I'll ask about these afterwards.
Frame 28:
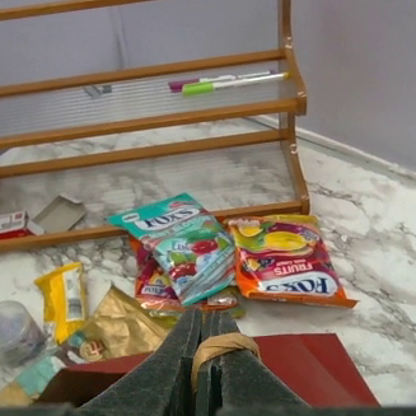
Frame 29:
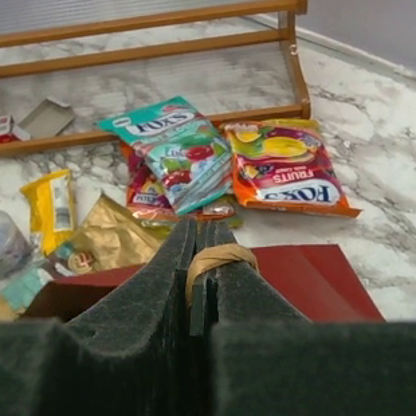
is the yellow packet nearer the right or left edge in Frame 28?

left

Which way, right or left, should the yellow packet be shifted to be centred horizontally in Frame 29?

right

